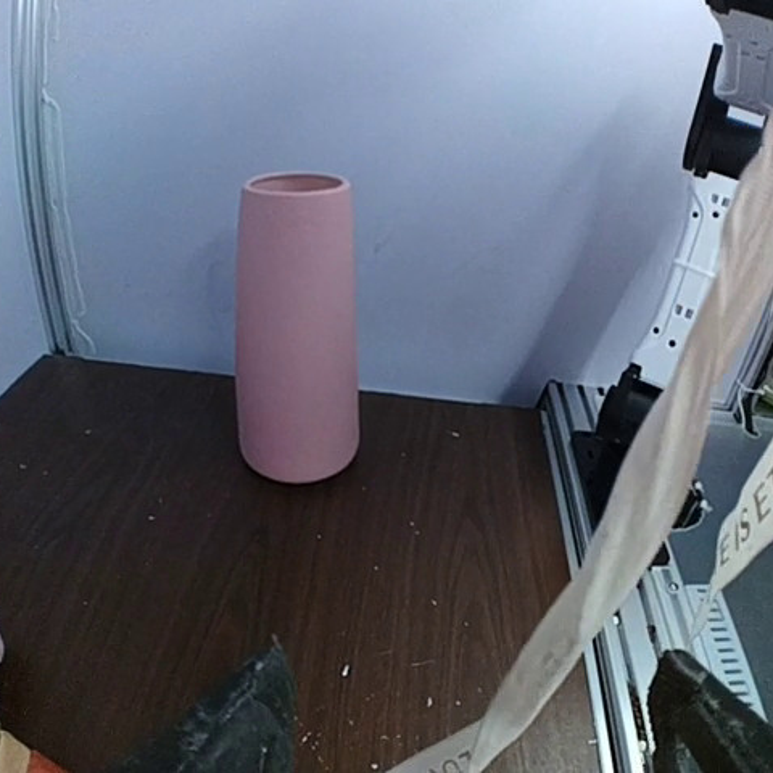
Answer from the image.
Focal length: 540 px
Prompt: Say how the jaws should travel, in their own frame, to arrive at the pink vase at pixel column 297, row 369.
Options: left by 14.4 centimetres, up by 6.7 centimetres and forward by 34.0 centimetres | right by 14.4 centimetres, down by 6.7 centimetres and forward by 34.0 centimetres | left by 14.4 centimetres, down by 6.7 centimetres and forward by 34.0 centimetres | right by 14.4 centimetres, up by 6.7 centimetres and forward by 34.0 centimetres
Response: left by 14.4 centimetres, down by 6.7 centimetres and forward by 34.0 centimetres

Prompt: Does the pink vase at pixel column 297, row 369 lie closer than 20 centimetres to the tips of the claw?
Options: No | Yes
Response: No

